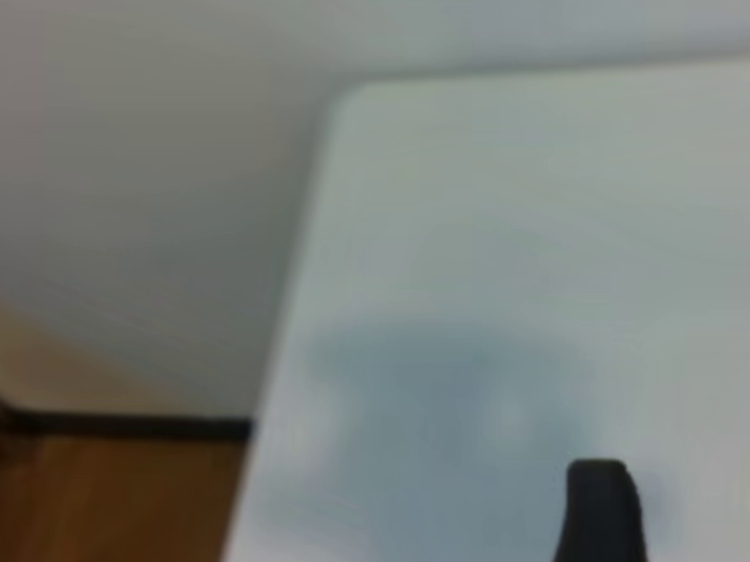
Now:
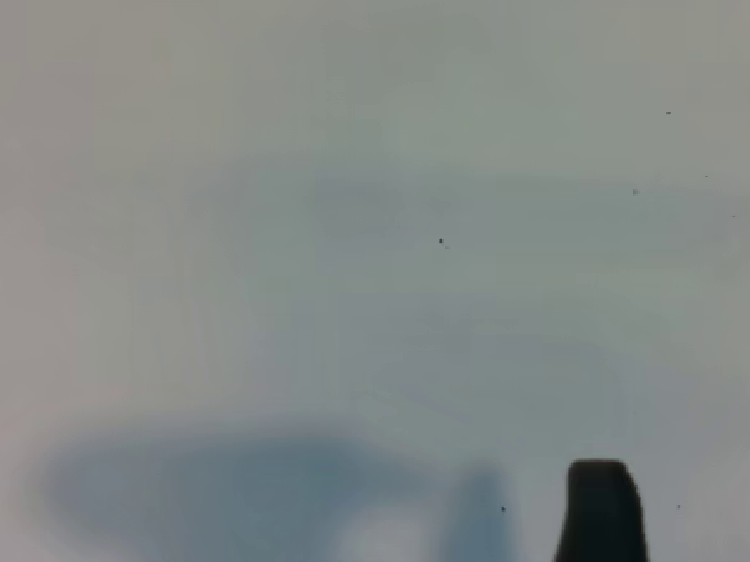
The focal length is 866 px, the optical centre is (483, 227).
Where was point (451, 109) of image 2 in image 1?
[675, 441]
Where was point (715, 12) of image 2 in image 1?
out of view
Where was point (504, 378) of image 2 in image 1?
out of view
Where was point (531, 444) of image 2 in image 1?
out of view
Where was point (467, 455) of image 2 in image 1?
out of view
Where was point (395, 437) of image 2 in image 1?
out of view
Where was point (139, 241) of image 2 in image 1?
out of view
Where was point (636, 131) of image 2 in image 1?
out of view
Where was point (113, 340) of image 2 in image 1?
out of view
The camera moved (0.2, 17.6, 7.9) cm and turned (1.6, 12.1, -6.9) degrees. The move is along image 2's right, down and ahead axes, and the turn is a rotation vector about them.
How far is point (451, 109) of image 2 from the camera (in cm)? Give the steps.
Match in image 1: (675, 441)
Lens distortion: small
With the camera's turn undone = (675, 441) rotated by (-1.6, -12.1, 6.9) degrees = (462, 473)
Parallax in y = 473 - 109 = 364 px
Pixels from centre = 473 - 227 = 246 px
Depth = (focal length * move down - pixels from centre * move ahead) / parallax = (866 * 17.6 - 246 * 7.9) / 364 = (15241.6 - 1943.4) / 364 = 13298.2 / 364 = 36.5 cm
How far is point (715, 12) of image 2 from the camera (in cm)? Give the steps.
Match in image 1: out of view, so can't triangulate
Depth by eye ~ 41.2 cm
